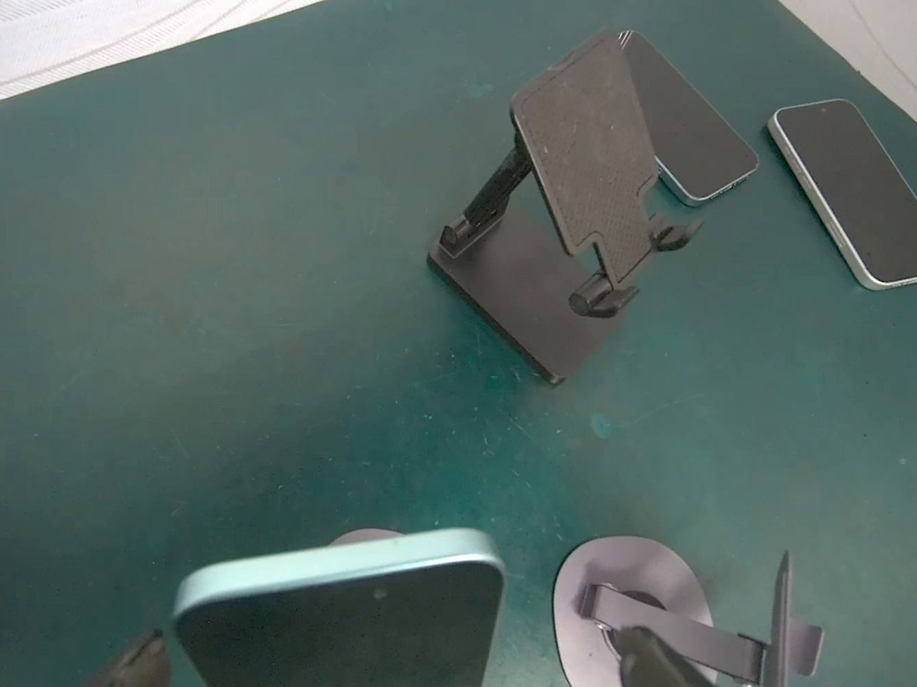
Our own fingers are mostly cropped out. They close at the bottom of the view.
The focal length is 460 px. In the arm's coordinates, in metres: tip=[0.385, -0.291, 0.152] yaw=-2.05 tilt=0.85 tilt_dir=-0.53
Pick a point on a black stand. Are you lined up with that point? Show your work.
Black stand: at (576, 115)
Spot straight below the gripper: (383, 652)
Gap right in the image ≈ 0.083 m
Gap up in the image ≈ 0.184 m
Image right, in the arm's axes = (cos(yaw), sin(yaw)) = (cos(-2.05), sin(-2.05)) = (-0.461, -0.887)
Image up, in the arm's axes = (-sin(yaw), cos(yaw)) = (0.887, -0.461)
Move = gap right × image right + gap up × image up = 0.083 × (-0.461, -0.887) + 0.184 × (0.887, -0.461) = (0.125, -0.158) m
Goal = tip + move = (0.385, -0.291) + (0.125, -0.158) = (0.510, -0.449) m
Distance to move = √(0.125² + (-0.158)²) = 0.201 m
Lined up (within 0.02 m)? 0.201 ≥ 0.02, so no
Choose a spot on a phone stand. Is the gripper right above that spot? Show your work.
Phone stand: at (627, 585)
Spot straight below the gripper: (383, 652)
Gap right in the image ≈ 0.134 m
Gap up in the image ≈ 0.014 m
Image right, in the arm's axes = (cos(yaw), sin(yaw)) = (cos(-2.05), sin(-2.05)) = (-0.461, -0.887)
Image up, in the arm's axes = (-sin(yaw), cos(yaw)) = (0.887, -0.461)
Move = gap right × image right + gap up × image up = 0.134 × (-0.461, -0.887) + 0.014 × (0.887, -0.461) = (-0.049, -0.125) m
Goal = tip + move = (0.385, -0.291) + (-0.049, -0.125) = (0.336, -0.416) m
Distance to move = √((-0.049)² + (-0.125)²) = 0.134 m
Lined up (within 0.02 m)? 0.134 ≥ 0.02, so no
